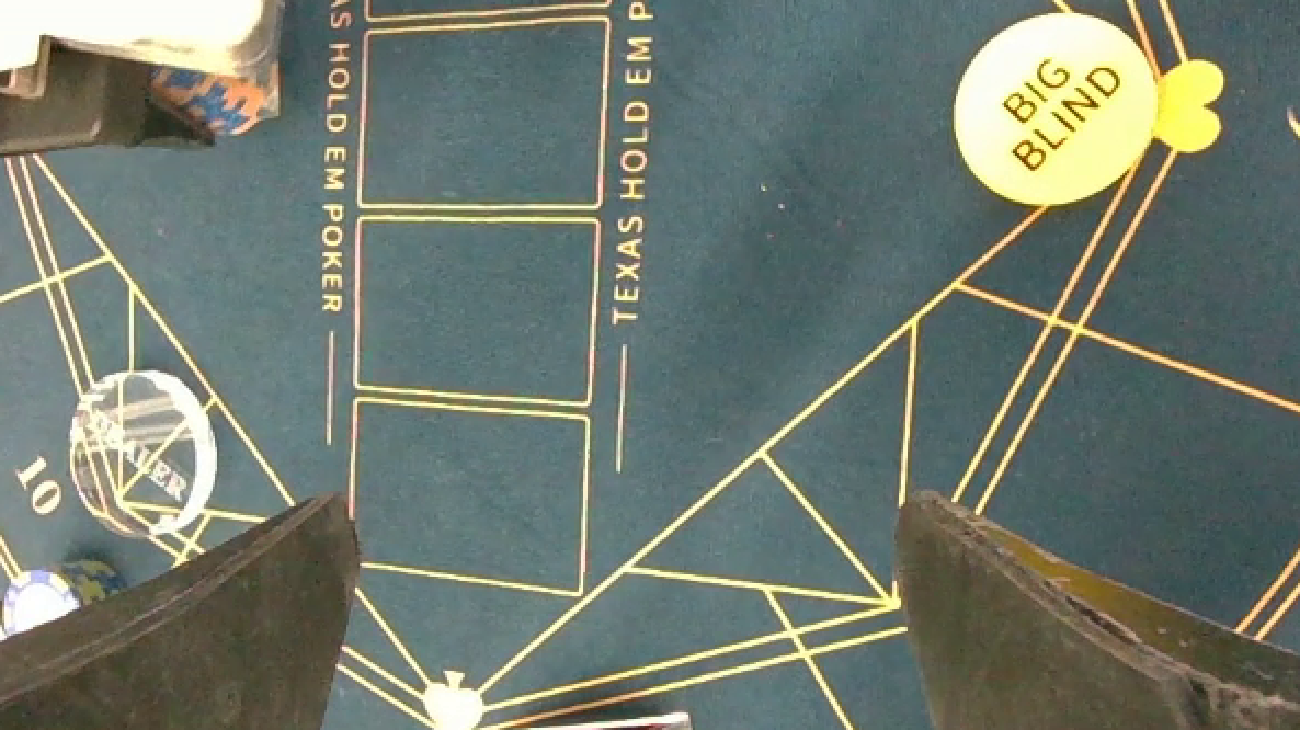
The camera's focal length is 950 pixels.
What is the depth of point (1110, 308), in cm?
25.8
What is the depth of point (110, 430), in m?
0.363
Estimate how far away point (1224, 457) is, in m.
0.252
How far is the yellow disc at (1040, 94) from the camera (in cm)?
25.4
